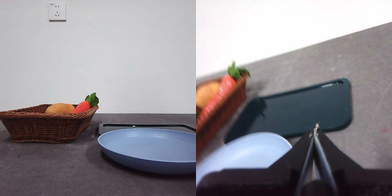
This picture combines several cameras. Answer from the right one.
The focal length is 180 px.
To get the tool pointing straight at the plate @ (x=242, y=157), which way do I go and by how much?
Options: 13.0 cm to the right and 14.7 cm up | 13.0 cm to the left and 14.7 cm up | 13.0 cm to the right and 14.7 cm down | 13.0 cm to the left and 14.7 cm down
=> 13.0 cm to the left and 14.7 cm down
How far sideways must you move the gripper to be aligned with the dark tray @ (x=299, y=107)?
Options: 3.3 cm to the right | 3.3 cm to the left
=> 3.3 cm to the left
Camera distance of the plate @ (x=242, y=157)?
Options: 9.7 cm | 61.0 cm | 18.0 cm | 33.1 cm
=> 33.1 cm
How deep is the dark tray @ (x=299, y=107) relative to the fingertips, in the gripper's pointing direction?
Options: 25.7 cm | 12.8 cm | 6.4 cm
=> 25.7 cm
